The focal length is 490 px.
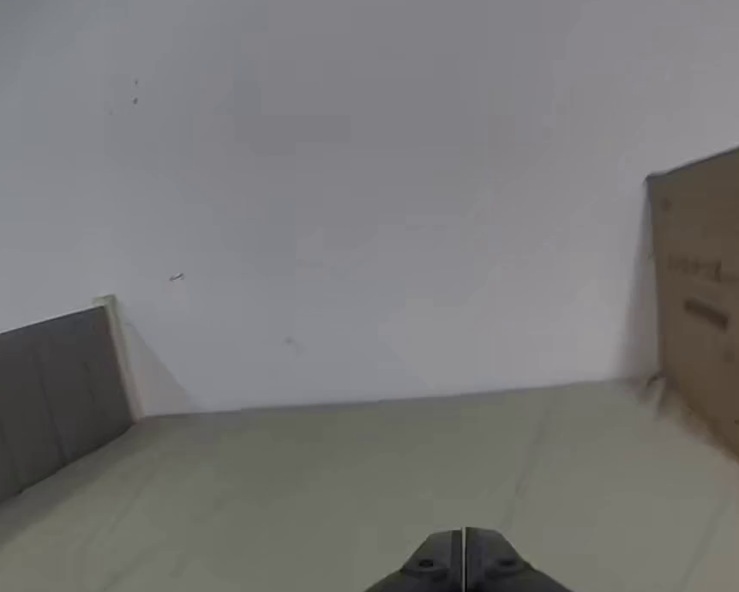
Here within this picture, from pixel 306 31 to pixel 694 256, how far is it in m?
1.072

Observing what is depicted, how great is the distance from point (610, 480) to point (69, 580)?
2.750 ft

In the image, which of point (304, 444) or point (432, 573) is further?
point (304, 444)

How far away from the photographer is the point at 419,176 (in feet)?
3.770

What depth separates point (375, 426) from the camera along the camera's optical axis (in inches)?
40.53

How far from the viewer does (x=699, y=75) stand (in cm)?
94.4

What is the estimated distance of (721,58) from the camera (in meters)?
0.919

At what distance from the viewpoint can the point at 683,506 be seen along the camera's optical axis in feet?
1.674

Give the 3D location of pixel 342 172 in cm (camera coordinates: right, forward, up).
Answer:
(-7.2, 119.3, 30.4)

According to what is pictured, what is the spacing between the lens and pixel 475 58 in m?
1.081

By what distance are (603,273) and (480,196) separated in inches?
13.81

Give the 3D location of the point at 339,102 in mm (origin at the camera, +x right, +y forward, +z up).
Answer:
(-88, 1173, 484)

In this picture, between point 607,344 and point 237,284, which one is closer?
point 607,344

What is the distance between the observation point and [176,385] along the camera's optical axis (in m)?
1.394

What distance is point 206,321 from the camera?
4.388ft

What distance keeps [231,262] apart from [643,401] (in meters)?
1.076

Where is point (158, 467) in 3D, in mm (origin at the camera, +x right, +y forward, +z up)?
(-479, 980, -361)

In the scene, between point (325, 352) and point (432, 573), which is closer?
point (432, 573)

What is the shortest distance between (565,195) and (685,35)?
54.7 centimetres

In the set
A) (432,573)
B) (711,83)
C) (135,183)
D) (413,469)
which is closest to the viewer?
(432,573)

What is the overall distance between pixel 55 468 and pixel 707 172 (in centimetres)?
156.0

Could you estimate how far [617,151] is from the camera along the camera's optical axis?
3.365 feet

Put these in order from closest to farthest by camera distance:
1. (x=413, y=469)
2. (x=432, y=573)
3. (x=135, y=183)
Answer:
(x=432, y=573) < (x=413, y=469) < (x=135, y=183)
